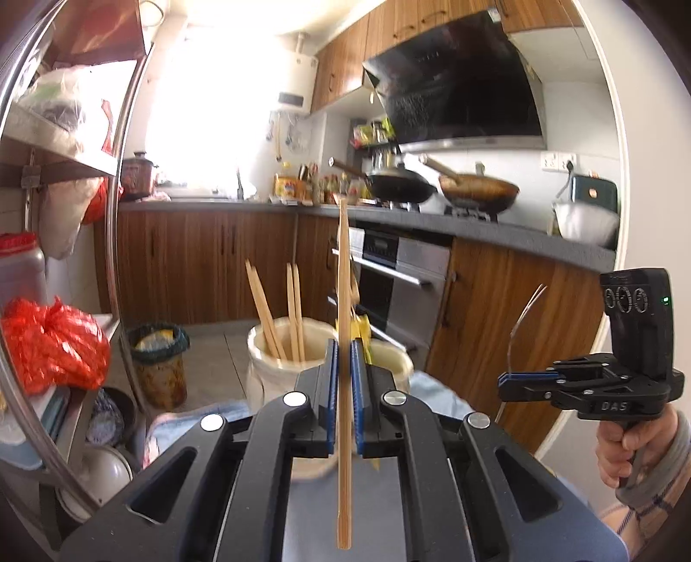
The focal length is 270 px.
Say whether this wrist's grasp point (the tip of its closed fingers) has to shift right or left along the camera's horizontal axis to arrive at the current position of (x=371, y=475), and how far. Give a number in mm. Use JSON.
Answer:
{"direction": "right", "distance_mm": 32}

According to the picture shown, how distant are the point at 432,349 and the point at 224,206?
1.221 metres

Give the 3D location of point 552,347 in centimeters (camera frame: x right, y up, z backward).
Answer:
(44.4, -13.5, -42.0)

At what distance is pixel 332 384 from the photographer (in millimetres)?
90

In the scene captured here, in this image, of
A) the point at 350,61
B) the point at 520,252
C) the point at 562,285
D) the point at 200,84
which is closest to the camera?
the point at 562,285

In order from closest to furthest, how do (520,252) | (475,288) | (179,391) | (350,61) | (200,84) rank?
(520,252)
(475,288)
(179,391)
(350,61)
(200,84)

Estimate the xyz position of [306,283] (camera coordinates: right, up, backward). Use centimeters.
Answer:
(-19.6, -0.1, -145.2)

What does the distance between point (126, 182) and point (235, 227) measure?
0.718 metres

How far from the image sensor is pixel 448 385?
0.668 meters

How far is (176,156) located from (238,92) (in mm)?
684

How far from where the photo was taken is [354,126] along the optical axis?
1.810 metres

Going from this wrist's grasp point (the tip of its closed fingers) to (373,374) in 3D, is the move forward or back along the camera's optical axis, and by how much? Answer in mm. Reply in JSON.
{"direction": "back", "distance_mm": 35}

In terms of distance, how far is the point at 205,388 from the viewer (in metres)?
1.013

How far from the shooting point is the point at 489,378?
55.8 cm

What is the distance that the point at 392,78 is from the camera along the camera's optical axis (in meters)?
1.104

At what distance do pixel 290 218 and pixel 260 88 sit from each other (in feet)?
3.956

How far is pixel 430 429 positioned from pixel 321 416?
0.110 feet

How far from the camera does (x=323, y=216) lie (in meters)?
1.244

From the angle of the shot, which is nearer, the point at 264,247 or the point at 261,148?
the point at 264,247

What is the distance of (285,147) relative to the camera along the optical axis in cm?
185.6

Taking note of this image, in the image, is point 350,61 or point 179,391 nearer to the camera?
point 179,391

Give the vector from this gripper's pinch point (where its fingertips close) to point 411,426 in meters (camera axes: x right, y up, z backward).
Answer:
(0.020, -0.006, 0.065)

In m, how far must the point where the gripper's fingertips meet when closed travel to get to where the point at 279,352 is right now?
0.120

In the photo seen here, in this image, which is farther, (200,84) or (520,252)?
(200,84)

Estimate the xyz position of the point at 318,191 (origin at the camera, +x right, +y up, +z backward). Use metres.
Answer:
(-0.175, 0.670, -1.849)

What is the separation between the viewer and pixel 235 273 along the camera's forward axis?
1429mm

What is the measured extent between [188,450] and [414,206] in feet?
3.884
